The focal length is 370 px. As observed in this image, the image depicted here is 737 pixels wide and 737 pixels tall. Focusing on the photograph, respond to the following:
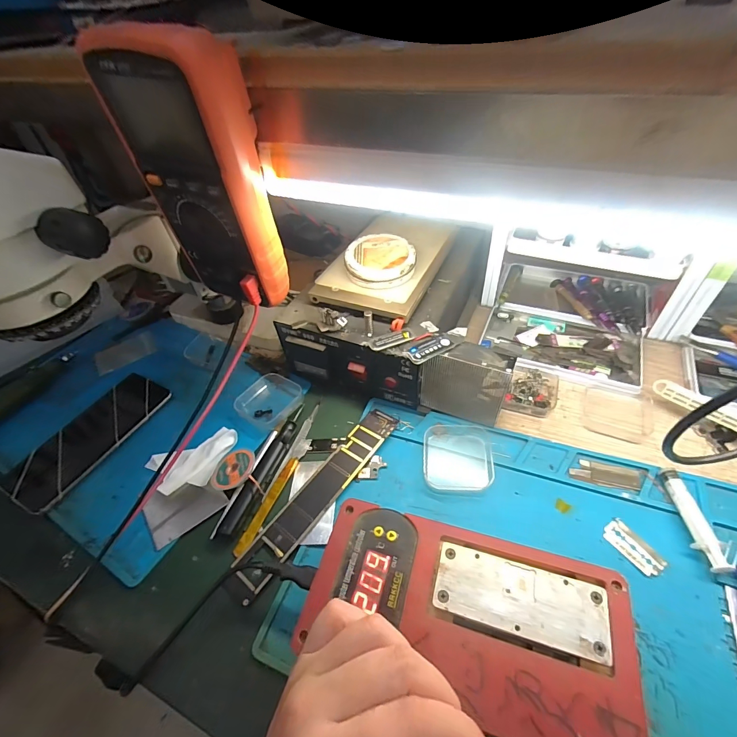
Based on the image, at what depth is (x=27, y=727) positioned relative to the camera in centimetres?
81.5

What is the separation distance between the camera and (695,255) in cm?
36.9

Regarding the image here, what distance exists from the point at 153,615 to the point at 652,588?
0.380 m

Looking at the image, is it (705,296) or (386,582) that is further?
(705,296)

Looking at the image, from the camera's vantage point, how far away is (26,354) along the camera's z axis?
1.646 feet

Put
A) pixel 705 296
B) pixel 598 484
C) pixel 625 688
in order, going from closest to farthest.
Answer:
pixel 625 688 → pixel 598 484 → pixel 705 296

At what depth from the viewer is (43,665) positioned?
0.854 metres

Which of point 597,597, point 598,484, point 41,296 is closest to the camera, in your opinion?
point 597,597

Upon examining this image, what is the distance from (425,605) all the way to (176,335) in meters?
0.445

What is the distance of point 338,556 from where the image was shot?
25.0 cm

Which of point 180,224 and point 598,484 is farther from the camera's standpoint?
point 598,484

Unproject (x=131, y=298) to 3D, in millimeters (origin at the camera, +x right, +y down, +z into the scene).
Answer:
(-370, -108, 582)

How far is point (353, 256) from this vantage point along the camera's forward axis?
38.5 cm

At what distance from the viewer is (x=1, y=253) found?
0.260 meters

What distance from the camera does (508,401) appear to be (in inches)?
15.43

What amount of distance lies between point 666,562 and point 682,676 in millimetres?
72

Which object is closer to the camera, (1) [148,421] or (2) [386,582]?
(2) [386,582]

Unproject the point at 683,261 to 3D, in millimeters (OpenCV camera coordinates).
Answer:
(328, -110, 378)

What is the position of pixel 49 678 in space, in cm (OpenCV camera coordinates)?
(-73.9, 72.1, 84.5)

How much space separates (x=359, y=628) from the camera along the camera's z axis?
7.29 inches

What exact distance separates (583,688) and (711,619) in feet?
0.454

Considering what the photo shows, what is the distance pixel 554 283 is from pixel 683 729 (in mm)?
462

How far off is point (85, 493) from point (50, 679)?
0.898m
